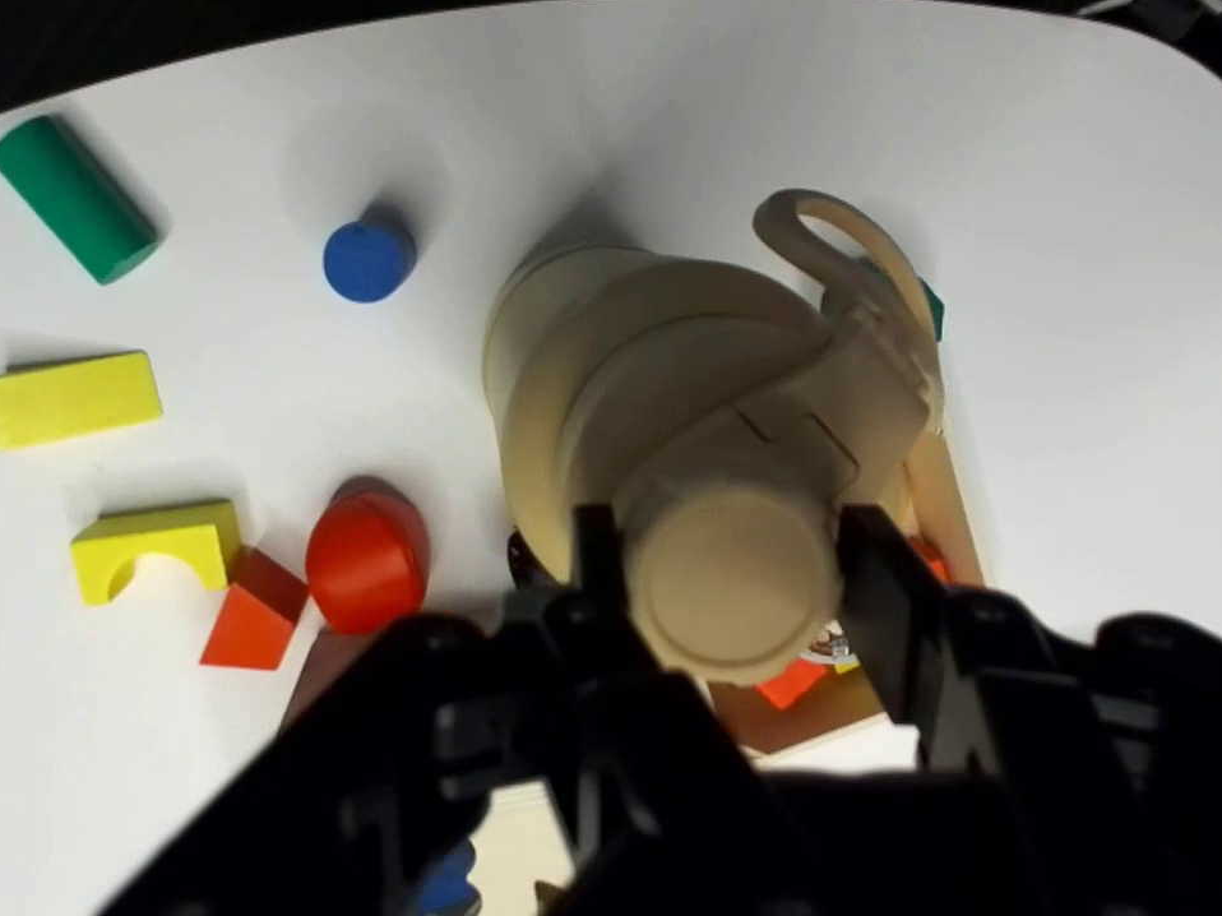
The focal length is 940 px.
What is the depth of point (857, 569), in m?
0.155
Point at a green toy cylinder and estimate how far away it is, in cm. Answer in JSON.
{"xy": [44, 161], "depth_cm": 35.7}
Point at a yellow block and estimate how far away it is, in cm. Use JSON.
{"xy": [50, 403], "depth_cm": 39.4}
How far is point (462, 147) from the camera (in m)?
0.387
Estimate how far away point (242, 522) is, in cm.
42.4
